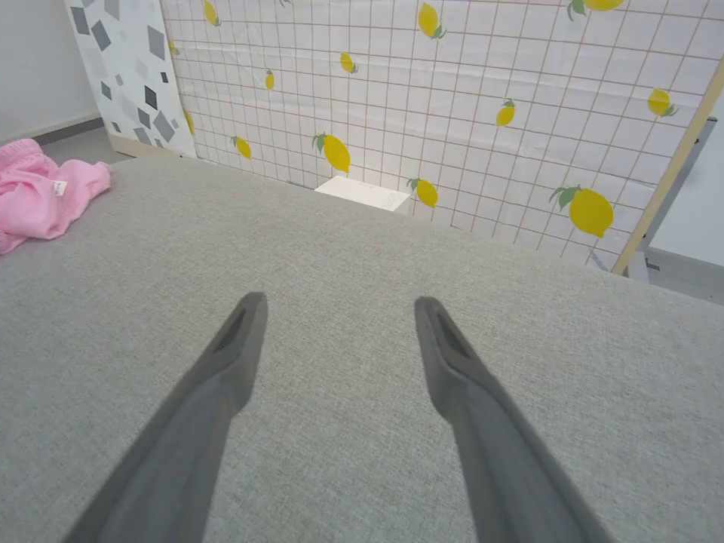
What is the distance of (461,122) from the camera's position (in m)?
0.789

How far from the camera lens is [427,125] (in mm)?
823

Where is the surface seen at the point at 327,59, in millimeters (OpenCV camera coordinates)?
(-78, -487, 845)

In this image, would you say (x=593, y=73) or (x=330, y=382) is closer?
(x=330, y=382)

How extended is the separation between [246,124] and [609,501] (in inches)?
44.26

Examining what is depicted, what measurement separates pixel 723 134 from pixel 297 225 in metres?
0.892

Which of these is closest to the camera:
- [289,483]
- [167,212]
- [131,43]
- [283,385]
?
[289,483]

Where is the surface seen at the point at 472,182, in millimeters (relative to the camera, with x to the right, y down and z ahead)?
(243, -198, 845)

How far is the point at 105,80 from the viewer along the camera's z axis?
1.257 meters

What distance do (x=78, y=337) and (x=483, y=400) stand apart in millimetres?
266

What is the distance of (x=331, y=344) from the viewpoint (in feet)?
0.785

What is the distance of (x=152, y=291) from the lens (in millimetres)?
270

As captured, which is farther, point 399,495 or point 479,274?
point 479,274

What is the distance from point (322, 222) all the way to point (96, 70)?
145.4 cm

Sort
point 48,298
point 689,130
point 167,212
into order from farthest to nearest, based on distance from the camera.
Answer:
point 689,130
point 167,212
point 48,298

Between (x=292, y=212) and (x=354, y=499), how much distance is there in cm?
28.1

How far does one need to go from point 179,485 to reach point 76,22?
67.45 inches

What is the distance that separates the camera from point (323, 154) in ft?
3.248

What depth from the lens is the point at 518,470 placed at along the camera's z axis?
0.063 meters

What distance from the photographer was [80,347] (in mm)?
226

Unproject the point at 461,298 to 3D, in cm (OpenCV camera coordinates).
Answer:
(7.4, 2.0, 28.8)

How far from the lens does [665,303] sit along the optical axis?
30.6 cm

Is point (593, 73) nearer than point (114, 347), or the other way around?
point (114, 347)
